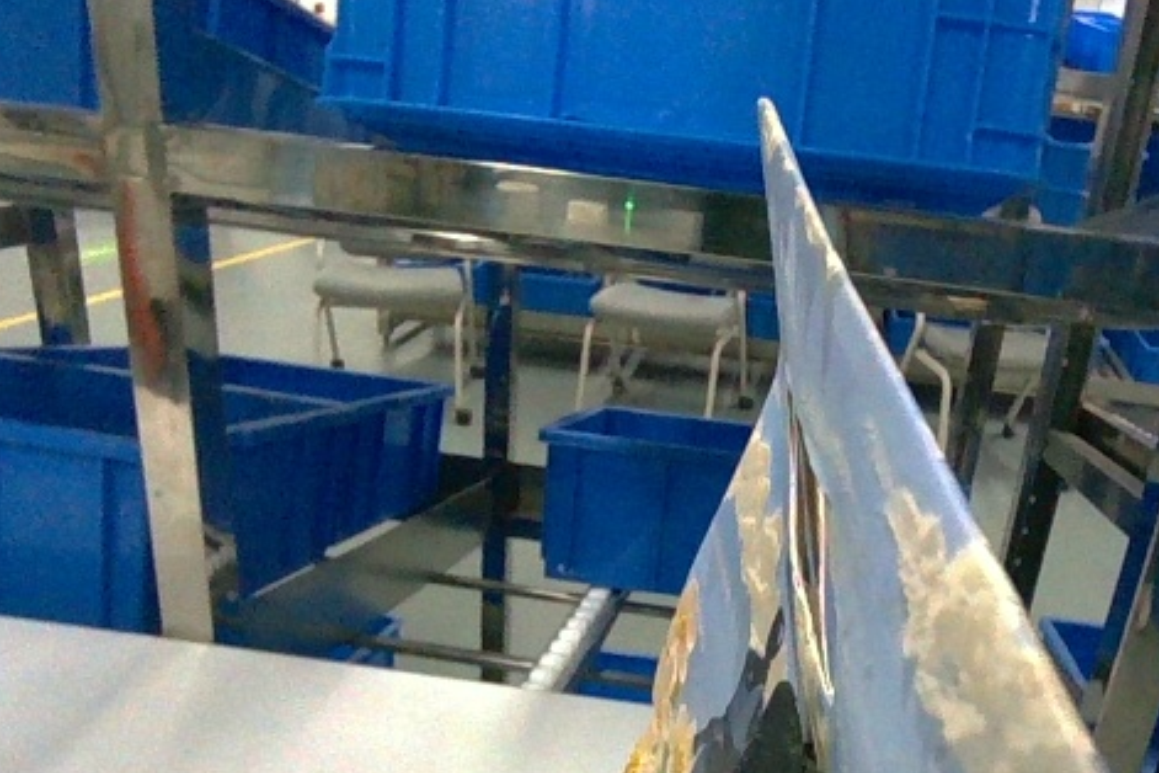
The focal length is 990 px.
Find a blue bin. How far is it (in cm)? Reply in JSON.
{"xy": [596, 23], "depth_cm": 53.4}
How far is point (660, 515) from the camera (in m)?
1.097
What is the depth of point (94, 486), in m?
0.744
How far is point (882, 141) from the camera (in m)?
0.537
